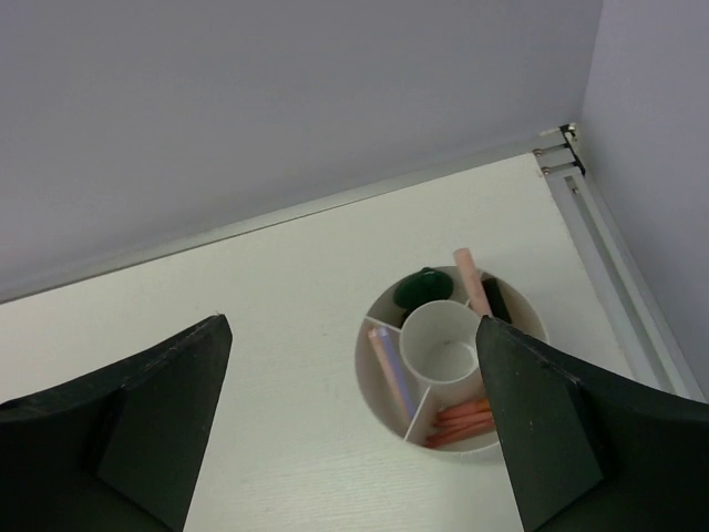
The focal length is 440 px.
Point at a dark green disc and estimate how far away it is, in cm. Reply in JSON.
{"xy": [427, 288], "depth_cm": 37.3}
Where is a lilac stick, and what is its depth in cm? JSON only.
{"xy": [396, 370], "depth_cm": 35.6}
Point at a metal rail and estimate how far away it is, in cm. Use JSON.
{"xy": [598, 238], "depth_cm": 45.1}
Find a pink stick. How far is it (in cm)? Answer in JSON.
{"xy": [474, 279], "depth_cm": 33.1}
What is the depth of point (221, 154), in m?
0.506
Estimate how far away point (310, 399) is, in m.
0.441
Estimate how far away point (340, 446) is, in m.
0.411
